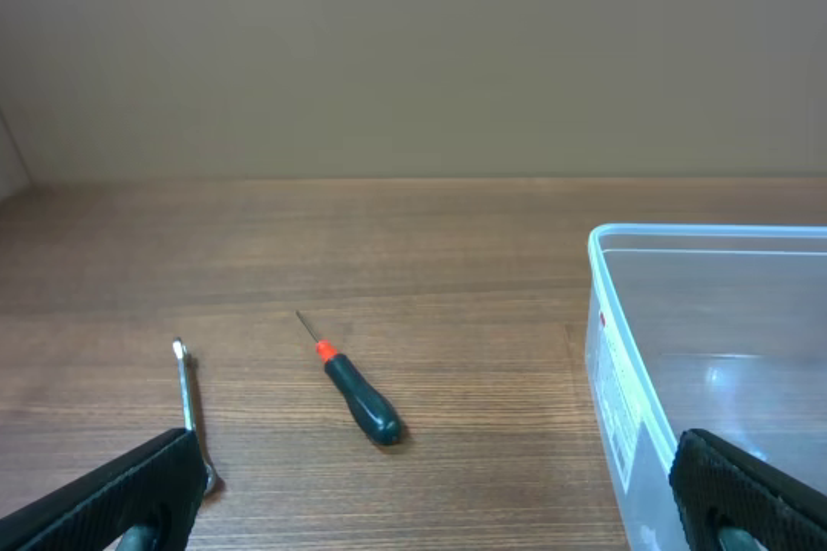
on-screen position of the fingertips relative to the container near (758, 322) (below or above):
below
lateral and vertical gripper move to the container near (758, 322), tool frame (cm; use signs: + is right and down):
[21.1, 9.9]
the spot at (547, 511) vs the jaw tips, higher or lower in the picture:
lower
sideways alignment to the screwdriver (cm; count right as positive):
-3.9
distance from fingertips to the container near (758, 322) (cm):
31.4
